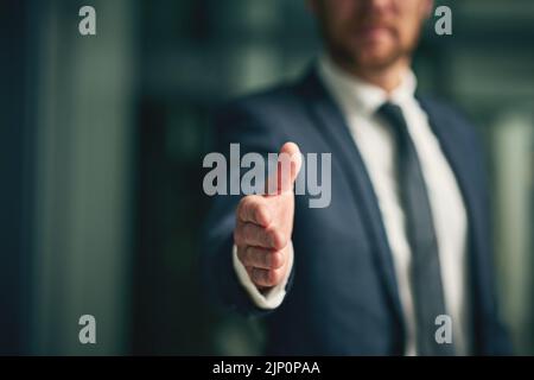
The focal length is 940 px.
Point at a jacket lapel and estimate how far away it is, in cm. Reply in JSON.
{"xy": [356, 179], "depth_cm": 141.5}
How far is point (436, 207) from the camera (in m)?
1.45
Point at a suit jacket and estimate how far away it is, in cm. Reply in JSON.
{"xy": [344, 230], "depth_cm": 138.8}
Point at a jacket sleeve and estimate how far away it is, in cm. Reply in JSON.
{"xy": [224, 207], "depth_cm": 141.2}
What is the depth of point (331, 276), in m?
1.39
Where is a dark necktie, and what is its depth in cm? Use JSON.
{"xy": [418, 236], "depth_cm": 141.6}
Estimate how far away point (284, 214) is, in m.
1.25
